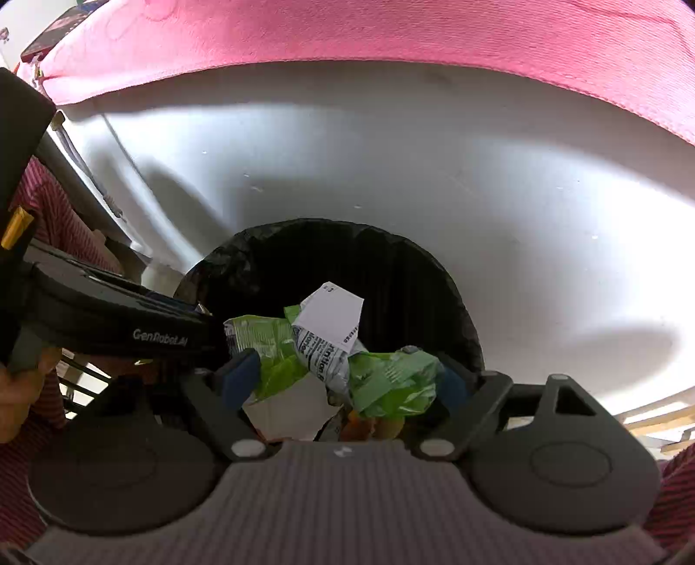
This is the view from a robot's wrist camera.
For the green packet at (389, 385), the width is 36 millimeters.
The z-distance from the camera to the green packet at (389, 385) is 127 millimeters.
